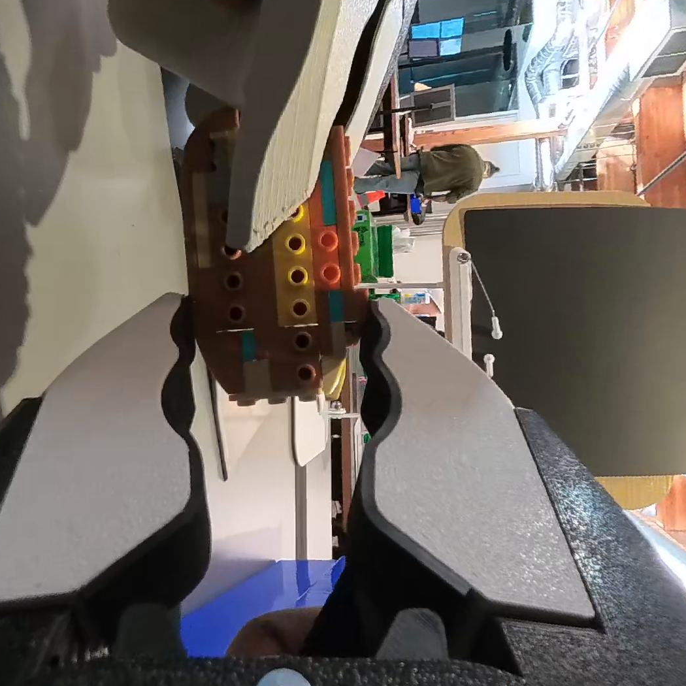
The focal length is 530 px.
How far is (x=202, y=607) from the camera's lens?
0.907ft

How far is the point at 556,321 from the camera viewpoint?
596mm

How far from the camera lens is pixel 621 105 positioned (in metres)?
5.119

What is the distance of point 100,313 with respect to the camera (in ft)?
0.636

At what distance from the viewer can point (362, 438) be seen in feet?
6.196

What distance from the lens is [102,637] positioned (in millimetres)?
63

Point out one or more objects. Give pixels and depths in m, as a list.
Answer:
- build (267, 319): 0.128 m

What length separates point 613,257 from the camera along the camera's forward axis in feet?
2.005

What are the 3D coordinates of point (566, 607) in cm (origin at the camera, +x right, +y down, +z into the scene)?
(2.6, 3.1, 6.7)

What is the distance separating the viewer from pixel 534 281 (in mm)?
595
